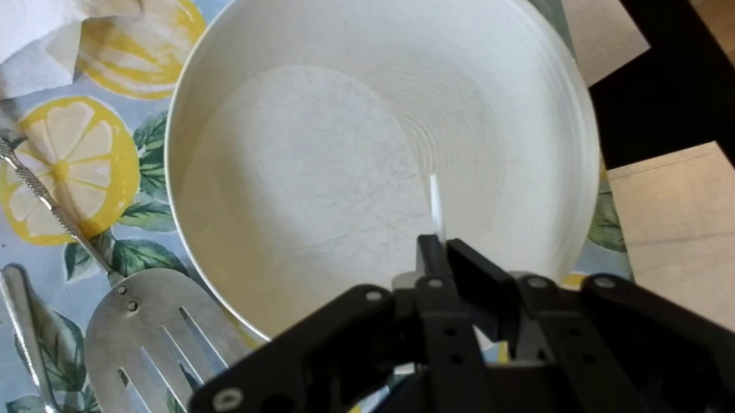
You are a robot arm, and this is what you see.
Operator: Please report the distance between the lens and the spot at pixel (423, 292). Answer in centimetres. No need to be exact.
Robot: 12 cm
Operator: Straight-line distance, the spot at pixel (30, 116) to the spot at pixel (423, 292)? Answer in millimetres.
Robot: 248 mm
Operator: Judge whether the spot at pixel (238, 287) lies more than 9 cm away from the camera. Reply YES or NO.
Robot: YES
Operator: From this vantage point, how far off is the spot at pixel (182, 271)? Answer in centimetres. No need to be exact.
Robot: 24 cm
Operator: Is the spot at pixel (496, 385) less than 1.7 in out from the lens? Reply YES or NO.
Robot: NO
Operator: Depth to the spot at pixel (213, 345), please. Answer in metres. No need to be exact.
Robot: 0.22 m
